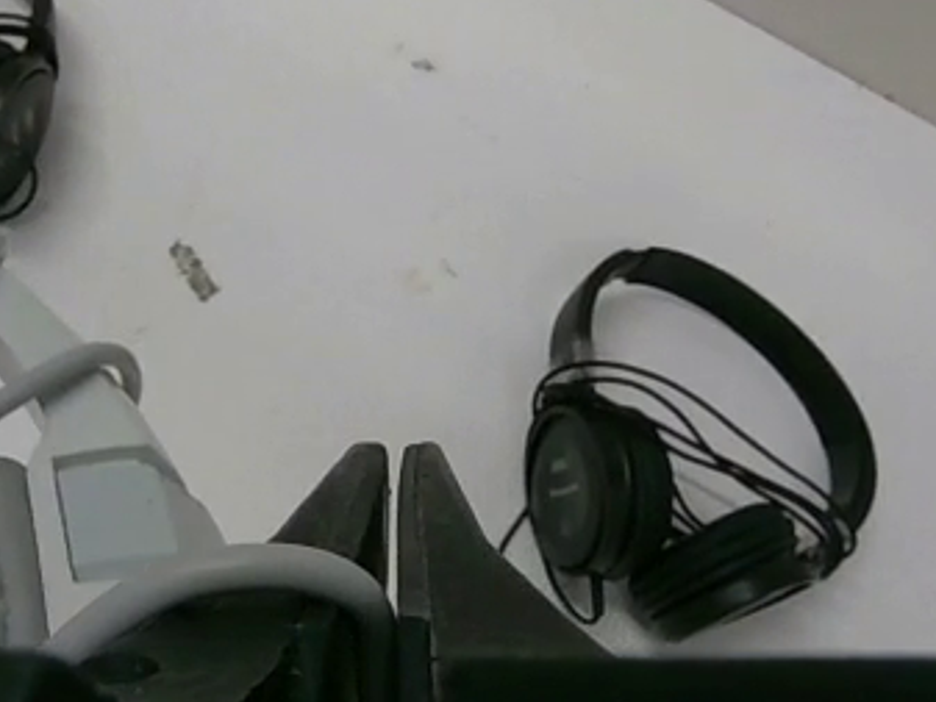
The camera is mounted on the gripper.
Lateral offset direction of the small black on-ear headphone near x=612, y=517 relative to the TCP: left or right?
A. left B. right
B
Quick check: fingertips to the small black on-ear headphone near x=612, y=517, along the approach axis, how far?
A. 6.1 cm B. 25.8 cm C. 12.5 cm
C
